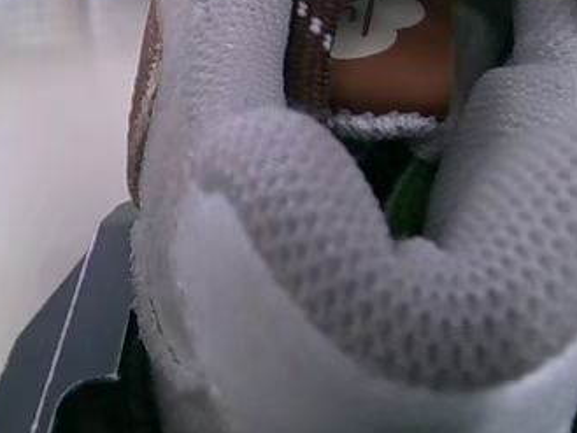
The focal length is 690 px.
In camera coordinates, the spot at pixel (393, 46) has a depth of 7.4 cm.
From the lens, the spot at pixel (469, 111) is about 6.8 cm away.
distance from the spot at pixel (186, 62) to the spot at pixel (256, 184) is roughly 1.5 cm
